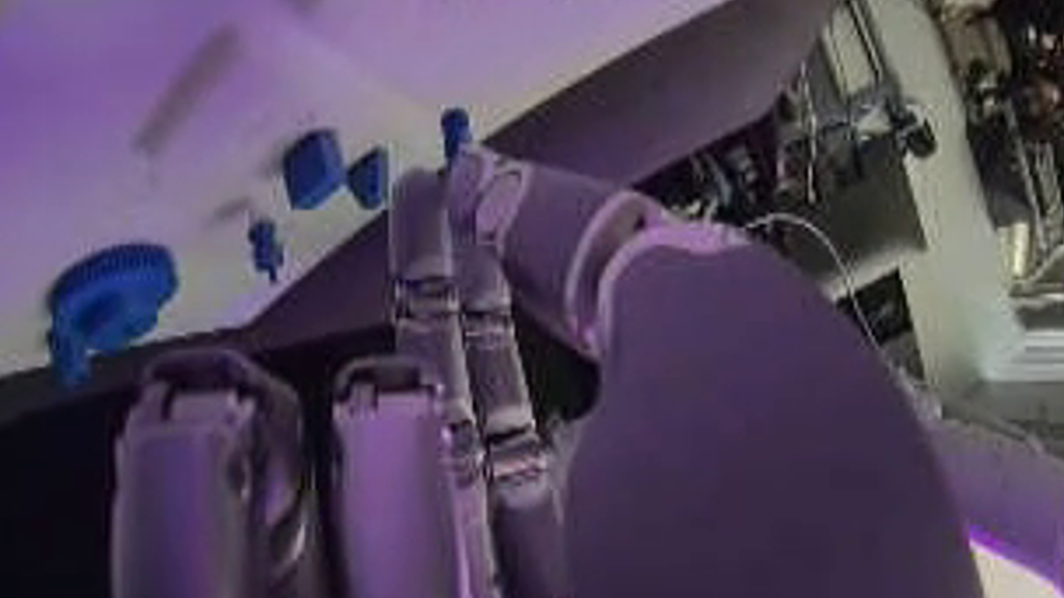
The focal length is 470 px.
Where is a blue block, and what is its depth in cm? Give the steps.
Pixel: (316, 159)
Endpoints: (305, 137), (321, 202)
Apparent size = √((321 − 305)² + (202 − 137)²) = 67 px
Physical size ≈ 2.2 cm
Depth = focal length × physical size ÷ apparent size = 470 × 2.2 ÷ 67 = 15.4 cm
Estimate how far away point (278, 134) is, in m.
0.145
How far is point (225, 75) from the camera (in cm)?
10.7
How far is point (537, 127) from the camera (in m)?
0.287
